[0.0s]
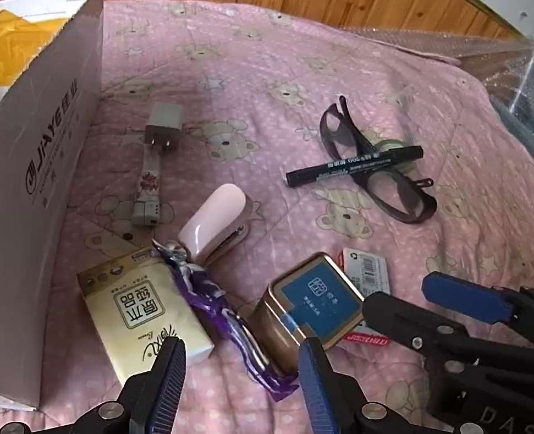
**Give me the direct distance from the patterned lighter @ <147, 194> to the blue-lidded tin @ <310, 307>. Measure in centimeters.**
14.2 centimeters.

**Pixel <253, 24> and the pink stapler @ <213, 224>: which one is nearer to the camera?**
The pink stapler @ <213, 224>.

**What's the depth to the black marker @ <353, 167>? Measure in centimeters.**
29.2 centimeters.

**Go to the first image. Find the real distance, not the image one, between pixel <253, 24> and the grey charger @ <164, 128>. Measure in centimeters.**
38.8 centimeters.

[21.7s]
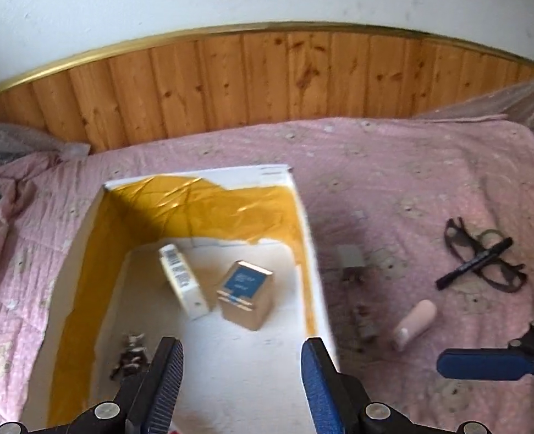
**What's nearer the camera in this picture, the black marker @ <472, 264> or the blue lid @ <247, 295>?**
The blue lid.

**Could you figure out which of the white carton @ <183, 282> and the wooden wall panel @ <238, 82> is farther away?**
The wooden wall panel.

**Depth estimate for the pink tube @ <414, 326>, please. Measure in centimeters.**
31.5 centimeters.

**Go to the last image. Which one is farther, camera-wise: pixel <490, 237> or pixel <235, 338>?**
Pixel <490, 237>.

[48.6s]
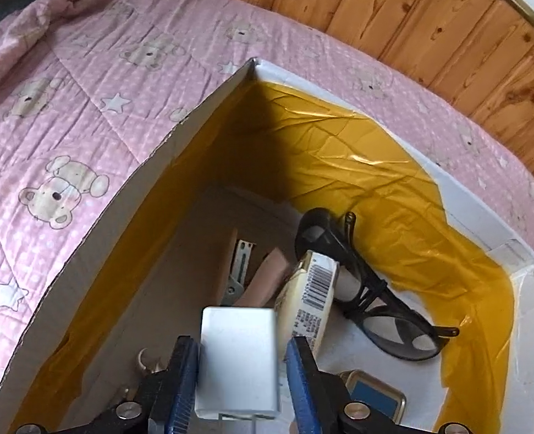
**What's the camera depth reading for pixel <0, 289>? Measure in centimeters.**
17.3 centimeters.

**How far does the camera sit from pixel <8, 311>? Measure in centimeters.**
16.8 centimeters.

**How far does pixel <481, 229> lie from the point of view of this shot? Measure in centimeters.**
18.5 centimeters.

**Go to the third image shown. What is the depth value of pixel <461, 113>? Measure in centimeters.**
48.3 centimeters.

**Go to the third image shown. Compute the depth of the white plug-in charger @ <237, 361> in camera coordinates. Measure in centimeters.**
10.1 centimeters.

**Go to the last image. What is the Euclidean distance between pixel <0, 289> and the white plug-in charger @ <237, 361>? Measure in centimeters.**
18.4 centimeters.

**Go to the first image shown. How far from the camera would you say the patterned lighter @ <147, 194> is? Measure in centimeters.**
23.7 centimeters.

